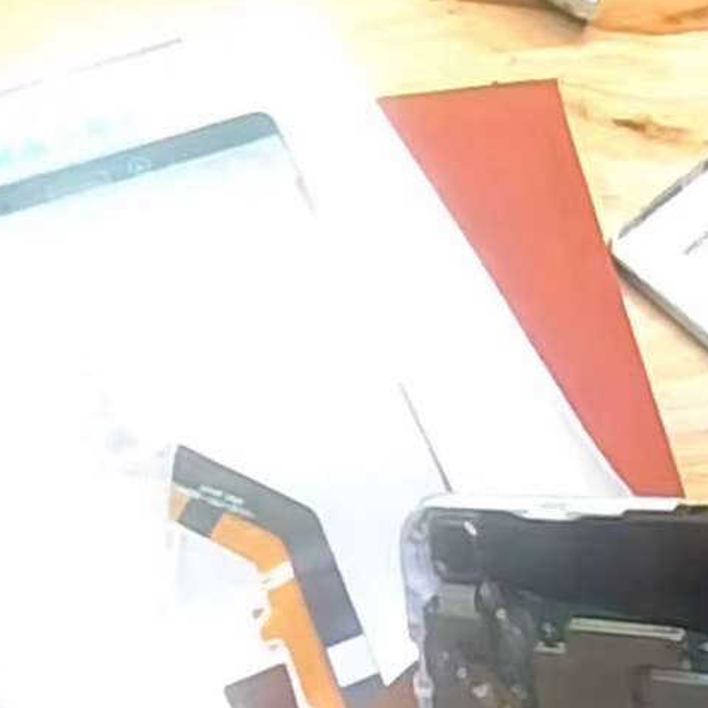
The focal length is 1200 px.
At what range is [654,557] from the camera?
159 mm

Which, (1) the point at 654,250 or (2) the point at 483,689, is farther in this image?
(1) the point at 654,250

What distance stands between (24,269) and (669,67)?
0.212 meters

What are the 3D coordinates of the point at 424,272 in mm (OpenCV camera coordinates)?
(19, -22, 323)

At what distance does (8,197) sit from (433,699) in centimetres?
20.7

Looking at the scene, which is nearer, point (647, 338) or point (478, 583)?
point (478, 583)

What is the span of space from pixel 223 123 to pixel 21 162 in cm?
5.7

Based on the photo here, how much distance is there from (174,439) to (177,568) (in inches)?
1.17

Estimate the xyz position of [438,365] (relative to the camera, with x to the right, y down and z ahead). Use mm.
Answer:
(22, 3, 310)

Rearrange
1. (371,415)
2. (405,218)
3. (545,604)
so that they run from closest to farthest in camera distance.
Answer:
(545,604) < (371,415) < (405,218)

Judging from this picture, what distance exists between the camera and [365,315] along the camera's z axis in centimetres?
31.4

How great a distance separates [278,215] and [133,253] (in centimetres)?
4.0

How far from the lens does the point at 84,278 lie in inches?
12.34

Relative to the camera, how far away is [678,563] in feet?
0.515

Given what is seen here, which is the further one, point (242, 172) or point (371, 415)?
point (242, 172)

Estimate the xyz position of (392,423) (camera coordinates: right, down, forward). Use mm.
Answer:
(10, 17, 300)

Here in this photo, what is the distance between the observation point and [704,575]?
15.5cm

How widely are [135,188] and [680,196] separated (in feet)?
0.522

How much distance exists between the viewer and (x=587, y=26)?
1.269 ft

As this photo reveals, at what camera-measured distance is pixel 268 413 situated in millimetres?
295

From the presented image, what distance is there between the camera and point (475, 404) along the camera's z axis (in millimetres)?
305

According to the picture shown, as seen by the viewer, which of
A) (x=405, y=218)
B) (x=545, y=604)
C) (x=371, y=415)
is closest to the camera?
(x=545, y=604)

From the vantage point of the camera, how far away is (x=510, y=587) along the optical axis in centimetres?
17.4
